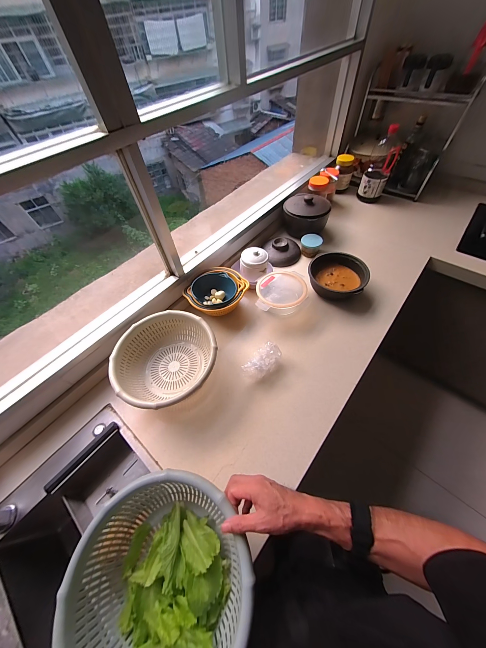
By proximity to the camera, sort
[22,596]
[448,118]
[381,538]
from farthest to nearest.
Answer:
[448,118], [22,596], [381,538]

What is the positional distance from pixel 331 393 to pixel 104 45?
0.823 meters

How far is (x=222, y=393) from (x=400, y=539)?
44.1 centimetres

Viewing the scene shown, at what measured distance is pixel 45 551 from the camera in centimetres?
60.3

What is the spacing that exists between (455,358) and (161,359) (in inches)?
62.30

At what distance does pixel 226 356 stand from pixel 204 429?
21.5cm

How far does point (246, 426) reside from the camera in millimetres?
582

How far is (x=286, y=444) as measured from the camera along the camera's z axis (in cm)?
55.7

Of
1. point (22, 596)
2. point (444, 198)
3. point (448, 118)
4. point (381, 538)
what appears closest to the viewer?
point (381, 538)

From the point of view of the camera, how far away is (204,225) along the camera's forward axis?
3.166 feet

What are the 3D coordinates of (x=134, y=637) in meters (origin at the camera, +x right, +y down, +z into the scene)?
(-0.175, 0.505, 0.362)

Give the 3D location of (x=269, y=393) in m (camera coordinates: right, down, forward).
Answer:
(0.075, 0.195, 0.628)

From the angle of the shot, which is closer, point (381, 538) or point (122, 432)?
point (381, 538)

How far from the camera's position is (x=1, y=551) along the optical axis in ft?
1.679

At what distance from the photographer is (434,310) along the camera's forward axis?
121.7cm

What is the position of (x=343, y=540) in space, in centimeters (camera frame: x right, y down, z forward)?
(14.3, 30.9, 32.0)

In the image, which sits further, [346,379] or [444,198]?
[444,198]

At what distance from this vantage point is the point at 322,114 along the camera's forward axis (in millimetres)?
1166

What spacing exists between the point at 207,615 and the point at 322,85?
186.5 centimetres

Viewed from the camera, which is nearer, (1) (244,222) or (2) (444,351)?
(1) (244,222)

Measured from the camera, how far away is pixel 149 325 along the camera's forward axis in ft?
2.272

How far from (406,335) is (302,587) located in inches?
58.08

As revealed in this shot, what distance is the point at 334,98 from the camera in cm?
108.5
